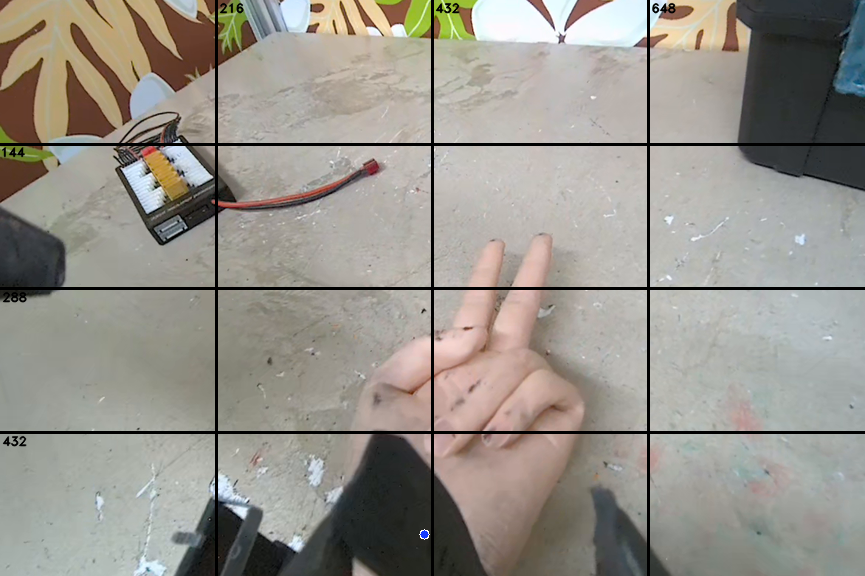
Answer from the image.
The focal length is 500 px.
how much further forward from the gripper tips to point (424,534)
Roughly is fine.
7 millimetres
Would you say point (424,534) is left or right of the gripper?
Left
